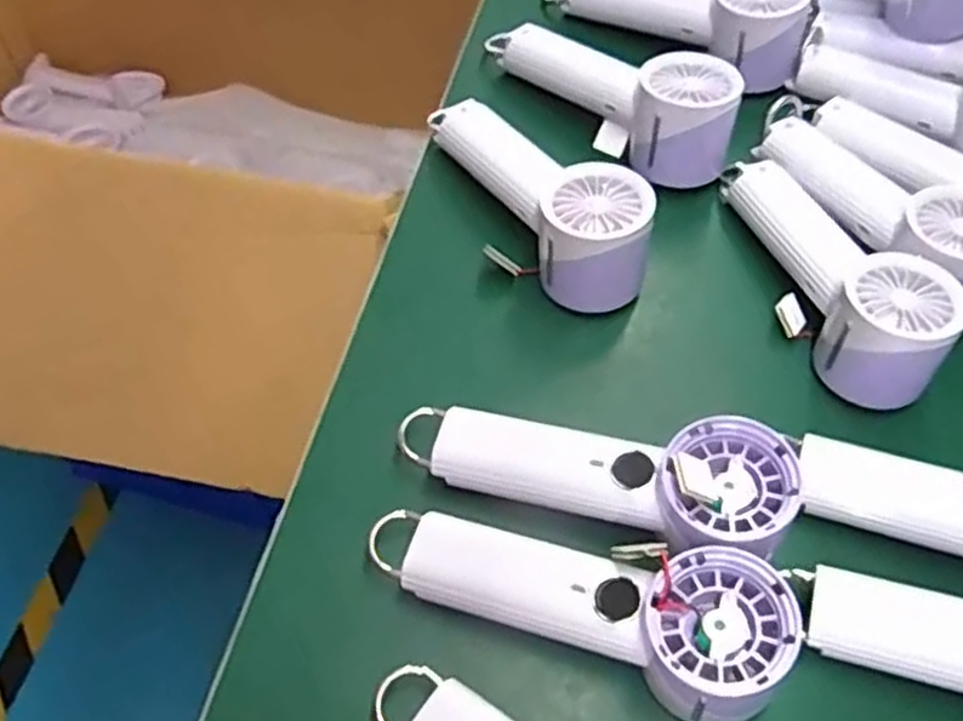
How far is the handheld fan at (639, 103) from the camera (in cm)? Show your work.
Edge pixels: (484, 49), (742, 94)
Actual size ≈ 17.4 cm
Size in pixels = sqrt((742 - 484)^2 + (94 - 49)^2) = 262 px
Focal length ≈ 830 px
Depth = focal length * actual size / size in pixels = 830 * 17.4 / 262 = 55.1 cm
